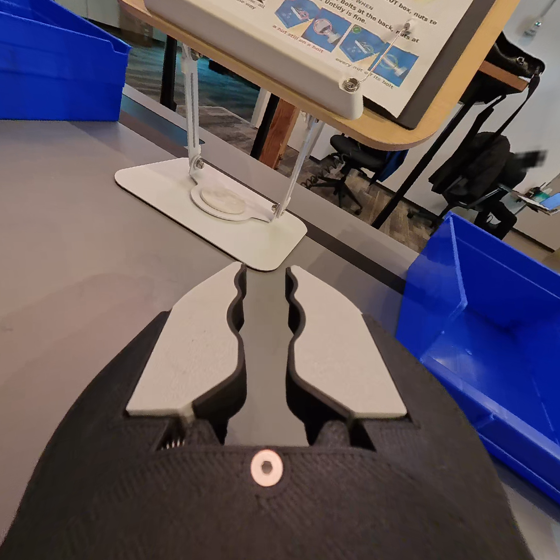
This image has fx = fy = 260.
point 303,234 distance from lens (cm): 38.5
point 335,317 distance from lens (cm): 9.4
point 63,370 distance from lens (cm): 14.8
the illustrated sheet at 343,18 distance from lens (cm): 23.2
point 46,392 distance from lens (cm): 13.7
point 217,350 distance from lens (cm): 7.9
